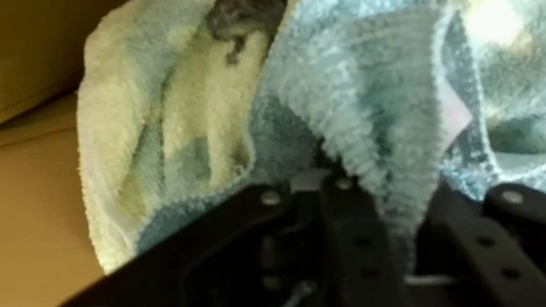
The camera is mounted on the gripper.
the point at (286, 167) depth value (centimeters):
14.8
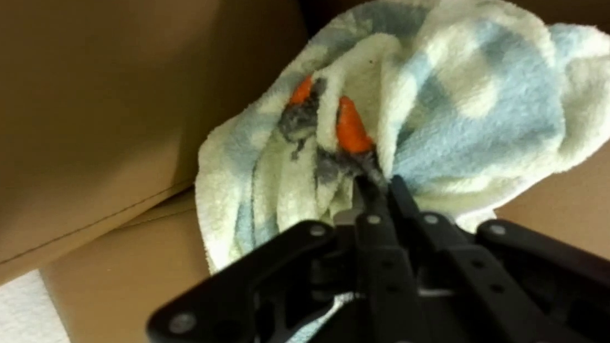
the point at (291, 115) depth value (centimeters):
18.2
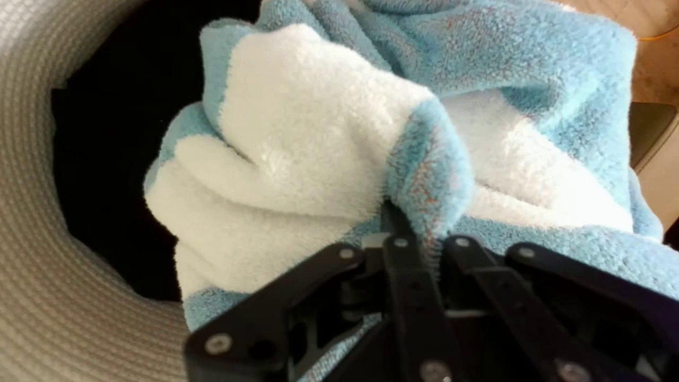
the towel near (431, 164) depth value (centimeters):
13.3
